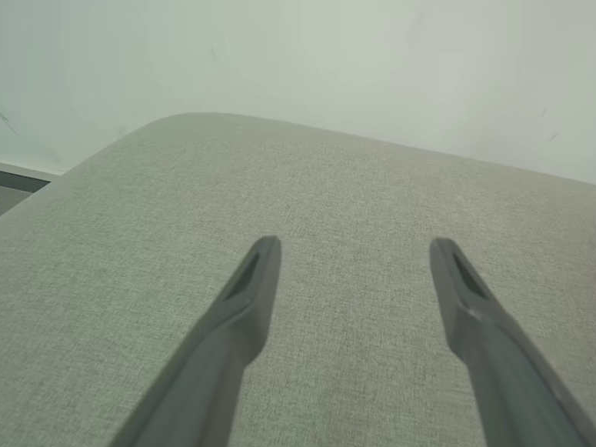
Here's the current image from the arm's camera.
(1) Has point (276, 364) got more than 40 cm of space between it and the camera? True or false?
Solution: False
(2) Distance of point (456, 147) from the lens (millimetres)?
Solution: 622
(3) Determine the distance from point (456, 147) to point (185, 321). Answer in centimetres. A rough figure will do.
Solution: 56
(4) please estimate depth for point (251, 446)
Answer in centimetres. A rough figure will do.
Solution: 17
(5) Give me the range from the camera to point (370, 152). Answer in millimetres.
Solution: 420
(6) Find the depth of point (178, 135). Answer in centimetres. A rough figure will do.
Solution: 44
